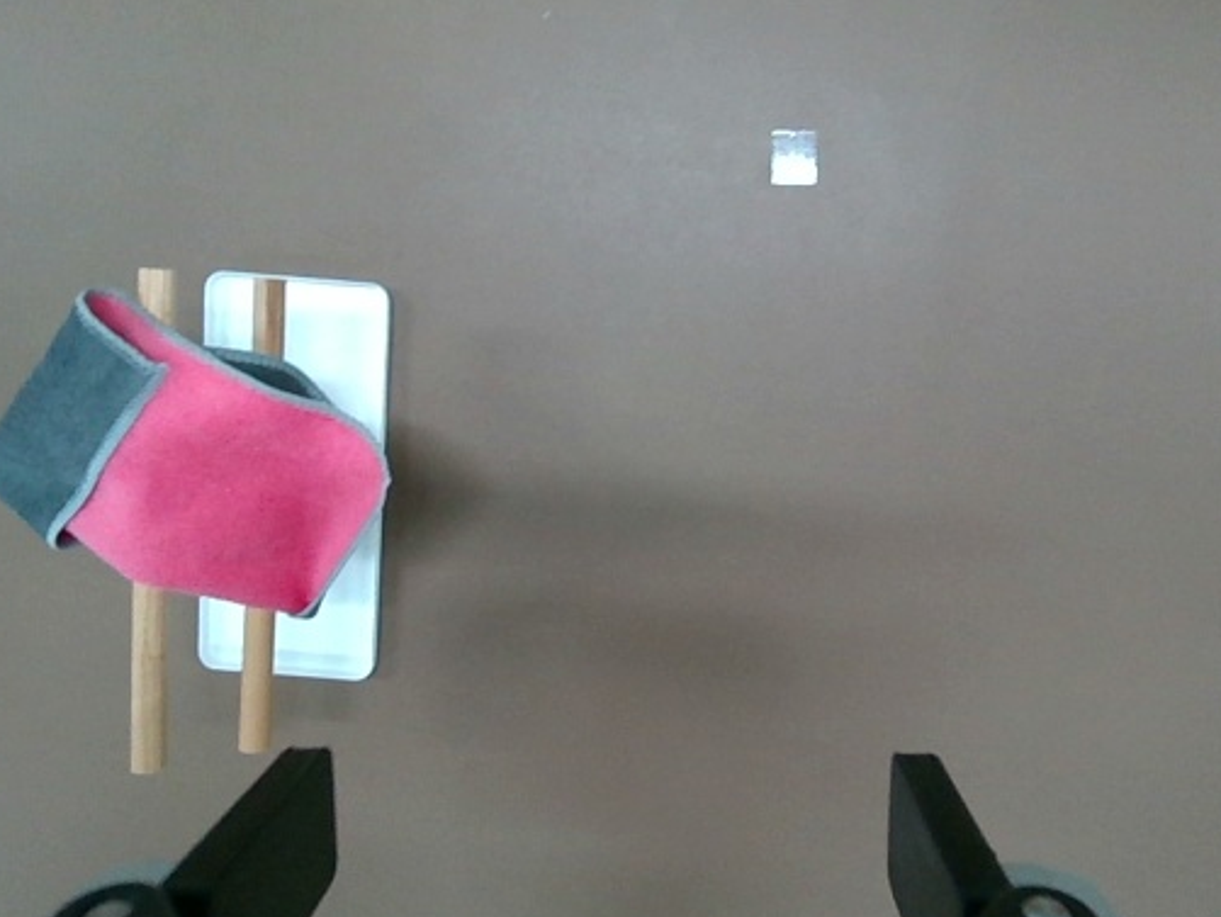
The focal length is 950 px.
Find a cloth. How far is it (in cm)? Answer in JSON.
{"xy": [200, 465], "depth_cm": 41.9}
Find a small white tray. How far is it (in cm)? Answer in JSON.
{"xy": [336, 319], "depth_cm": 54.6}
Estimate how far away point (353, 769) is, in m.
0.583
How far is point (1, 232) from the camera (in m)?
0.543
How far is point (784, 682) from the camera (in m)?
0.578
